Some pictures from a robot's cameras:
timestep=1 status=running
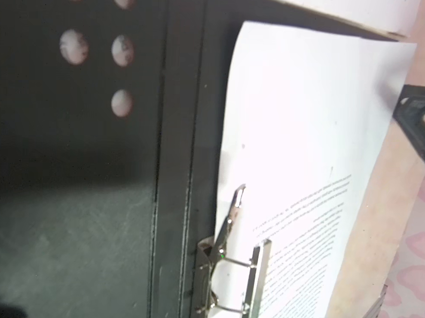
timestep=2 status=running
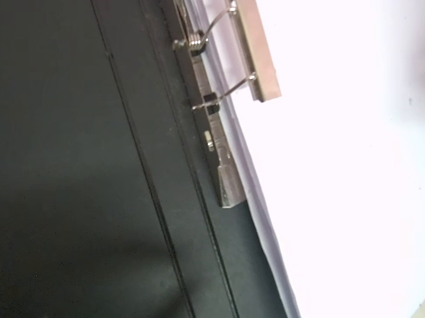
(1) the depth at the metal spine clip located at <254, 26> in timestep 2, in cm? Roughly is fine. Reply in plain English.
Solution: About 11 cm from the camera.
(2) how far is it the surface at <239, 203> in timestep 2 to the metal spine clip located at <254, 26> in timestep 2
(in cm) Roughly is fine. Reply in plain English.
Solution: Just about 7 cm.
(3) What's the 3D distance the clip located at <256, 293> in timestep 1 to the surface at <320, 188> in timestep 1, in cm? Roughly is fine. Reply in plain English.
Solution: Around 10 cm, point to point.
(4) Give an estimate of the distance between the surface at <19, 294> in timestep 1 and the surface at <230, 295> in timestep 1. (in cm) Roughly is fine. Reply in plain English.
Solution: Approximately 12 cm.
